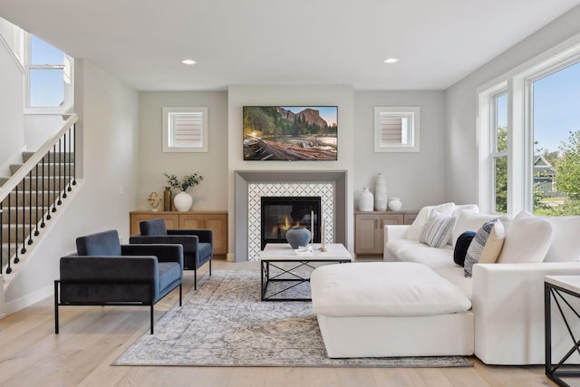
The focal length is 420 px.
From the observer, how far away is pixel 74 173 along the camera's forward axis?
5031mm

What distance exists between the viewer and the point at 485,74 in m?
5.30

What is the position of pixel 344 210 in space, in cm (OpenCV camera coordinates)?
(83, 26, 634)

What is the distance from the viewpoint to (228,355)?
2725 mm

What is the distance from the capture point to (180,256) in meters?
3.93

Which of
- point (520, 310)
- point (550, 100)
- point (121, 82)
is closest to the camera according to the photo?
point (520, 310)

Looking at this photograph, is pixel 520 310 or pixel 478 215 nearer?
pixel 520 310

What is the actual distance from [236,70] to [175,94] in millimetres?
1775

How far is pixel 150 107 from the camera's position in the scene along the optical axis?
6879mm

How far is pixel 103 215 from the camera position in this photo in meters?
5.56

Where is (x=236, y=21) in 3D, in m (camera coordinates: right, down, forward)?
(-0.49, -1.60, 3.91)

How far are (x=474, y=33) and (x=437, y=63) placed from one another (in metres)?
1.06

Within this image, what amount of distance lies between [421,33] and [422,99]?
2.72 metres

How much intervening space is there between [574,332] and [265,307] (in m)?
2.34

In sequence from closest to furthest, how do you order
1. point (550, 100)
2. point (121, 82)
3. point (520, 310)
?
point (520, 310) < point (550, 100) < point (121, 82)

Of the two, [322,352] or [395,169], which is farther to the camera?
[395,169]

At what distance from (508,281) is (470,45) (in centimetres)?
303

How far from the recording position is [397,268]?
3238 millimetres

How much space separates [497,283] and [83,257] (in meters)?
2.88

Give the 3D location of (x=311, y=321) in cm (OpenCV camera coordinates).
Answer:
(17, 104, 343)

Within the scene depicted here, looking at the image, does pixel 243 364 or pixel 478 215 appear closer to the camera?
pixel 243 364

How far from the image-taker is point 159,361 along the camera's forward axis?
2631 mm

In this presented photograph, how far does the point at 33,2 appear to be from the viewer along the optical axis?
3.48 m
